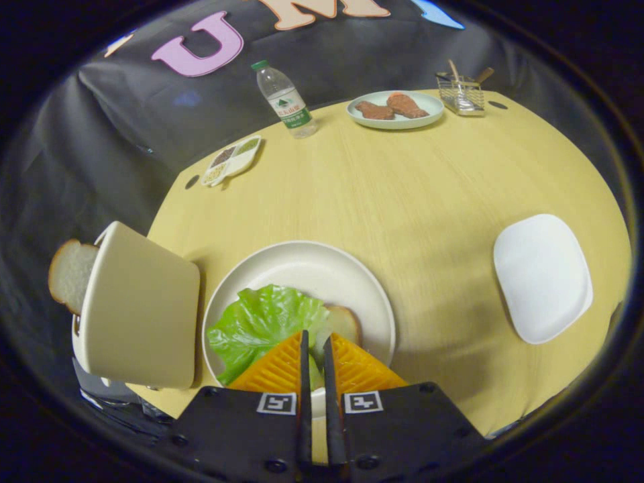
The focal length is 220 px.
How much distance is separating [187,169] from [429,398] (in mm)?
911

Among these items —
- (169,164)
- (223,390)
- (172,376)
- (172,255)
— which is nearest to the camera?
(223,390)

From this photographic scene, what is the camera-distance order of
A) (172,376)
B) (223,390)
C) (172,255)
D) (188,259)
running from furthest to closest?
1. (188,259)
2. (172,255)
3. (172,376)
4. (223,390)

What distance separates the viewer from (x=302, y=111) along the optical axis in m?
0.38

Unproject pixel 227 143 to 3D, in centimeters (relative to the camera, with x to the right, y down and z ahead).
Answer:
(-35.5, -43.3, 70.5)

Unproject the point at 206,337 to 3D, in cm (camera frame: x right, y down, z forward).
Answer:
(-13.5, 12.8, 20.8)

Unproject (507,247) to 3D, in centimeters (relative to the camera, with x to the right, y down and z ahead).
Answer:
(19.7, 0.4, 17.2)

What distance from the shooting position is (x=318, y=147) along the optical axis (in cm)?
40.0

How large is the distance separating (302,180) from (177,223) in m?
0.34

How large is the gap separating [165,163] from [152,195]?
0.17 metres

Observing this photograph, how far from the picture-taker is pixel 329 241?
26.6 centimetres

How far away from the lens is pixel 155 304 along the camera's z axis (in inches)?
7.99

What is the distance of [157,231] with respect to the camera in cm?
48.4

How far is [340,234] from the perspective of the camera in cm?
26.6

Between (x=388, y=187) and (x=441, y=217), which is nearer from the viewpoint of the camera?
(x=441, y=217)

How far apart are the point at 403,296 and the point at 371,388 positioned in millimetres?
136

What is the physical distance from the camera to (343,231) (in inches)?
10.50

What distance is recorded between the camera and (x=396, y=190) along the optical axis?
27.4 cm

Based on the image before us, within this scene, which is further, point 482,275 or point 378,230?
point 378,230

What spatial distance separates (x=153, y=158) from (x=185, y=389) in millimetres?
925

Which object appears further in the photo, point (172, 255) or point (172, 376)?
point (172, 255)

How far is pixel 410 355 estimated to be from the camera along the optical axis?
162 mm

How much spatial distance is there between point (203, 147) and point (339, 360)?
901mm
